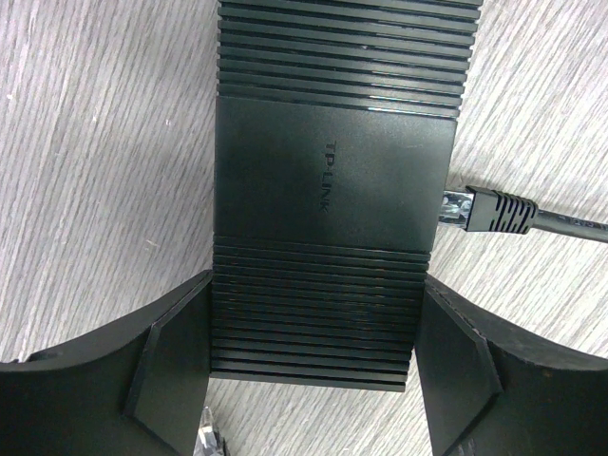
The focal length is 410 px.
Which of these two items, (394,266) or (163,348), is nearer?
(163,348)

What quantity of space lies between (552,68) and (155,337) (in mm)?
144

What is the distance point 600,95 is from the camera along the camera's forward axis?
13.5 cm

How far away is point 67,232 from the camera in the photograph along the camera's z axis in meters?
0.148

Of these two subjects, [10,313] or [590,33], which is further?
[10,313]

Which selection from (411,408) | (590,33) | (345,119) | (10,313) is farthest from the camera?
(411,408)

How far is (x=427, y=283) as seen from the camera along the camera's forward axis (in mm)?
126

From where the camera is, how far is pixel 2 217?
0.476 ft

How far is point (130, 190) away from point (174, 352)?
6.5 centimetres

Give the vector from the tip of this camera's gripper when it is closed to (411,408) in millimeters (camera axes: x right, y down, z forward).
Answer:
(45, 61, 28)

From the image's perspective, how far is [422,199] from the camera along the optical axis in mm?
114

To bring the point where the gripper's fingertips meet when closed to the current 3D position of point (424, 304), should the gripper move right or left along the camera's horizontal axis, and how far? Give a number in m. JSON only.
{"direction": "right", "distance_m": 0.034}

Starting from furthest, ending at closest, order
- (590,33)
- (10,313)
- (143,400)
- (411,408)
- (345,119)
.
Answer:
(411,408)
(10,313)
(590,33)
(345,119)
(143,400)

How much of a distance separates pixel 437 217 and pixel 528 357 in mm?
53

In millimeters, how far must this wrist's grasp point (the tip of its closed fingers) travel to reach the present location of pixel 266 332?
29

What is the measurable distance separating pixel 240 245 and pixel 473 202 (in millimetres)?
72

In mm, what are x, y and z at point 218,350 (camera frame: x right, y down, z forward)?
(-27, 38, 130)

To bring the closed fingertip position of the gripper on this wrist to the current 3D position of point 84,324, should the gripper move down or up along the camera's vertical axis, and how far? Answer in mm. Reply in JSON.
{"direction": "down", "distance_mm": 19}

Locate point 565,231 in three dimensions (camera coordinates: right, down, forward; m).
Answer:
(0.091, 0.001, 0.138)

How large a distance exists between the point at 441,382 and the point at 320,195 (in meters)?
0.060

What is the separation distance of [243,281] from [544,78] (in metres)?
0.119

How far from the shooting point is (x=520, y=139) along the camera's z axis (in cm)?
13.9

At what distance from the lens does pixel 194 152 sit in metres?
0.139

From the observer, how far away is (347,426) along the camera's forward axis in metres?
0.180

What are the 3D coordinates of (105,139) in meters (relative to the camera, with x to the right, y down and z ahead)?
(-0.065, -0.029, 0.137)

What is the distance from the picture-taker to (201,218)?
147 millimetres

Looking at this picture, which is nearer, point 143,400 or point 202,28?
point 143,400
